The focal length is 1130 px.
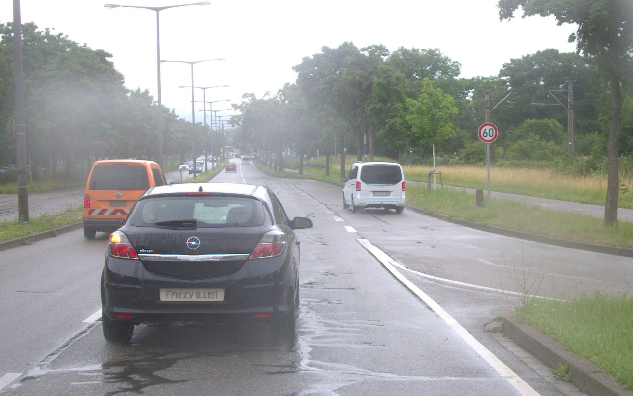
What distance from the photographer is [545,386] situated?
818cm

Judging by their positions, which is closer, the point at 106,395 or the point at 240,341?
the point at 106,395

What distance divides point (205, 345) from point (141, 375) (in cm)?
54

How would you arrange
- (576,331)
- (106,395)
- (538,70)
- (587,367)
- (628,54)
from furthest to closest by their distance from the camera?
1. (538,70)
2. (628,54)
3. (576,331)
4. (587,367)
5. (106,395)

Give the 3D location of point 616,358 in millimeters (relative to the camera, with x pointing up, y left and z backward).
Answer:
(-1172, -2160, -8090)

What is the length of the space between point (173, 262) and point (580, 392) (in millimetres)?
3223

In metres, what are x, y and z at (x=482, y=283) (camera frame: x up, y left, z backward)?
(-1.24, -2.34, -15.73)

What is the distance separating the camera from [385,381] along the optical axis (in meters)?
8.18

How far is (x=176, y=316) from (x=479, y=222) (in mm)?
25621

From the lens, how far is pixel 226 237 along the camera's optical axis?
884 centimetres

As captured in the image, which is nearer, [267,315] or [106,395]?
[106,395]

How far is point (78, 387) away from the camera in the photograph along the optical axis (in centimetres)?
851

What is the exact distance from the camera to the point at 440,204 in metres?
42.3

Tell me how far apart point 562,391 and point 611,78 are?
69.0 feet

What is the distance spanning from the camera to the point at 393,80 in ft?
202

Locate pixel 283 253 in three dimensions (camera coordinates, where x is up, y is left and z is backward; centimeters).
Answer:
(-47, 25, -908)

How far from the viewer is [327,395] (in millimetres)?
8669

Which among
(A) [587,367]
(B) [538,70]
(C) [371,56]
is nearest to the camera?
(A) [587,367]

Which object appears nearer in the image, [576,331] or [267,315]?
[267,315]

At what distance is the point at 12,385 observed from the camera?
8134mm

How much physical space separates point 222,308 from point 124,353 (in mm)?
913

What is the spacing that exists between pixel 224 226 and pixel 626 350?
10.4 ft

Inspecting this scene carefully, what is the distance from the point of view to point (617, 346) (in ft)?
28.1
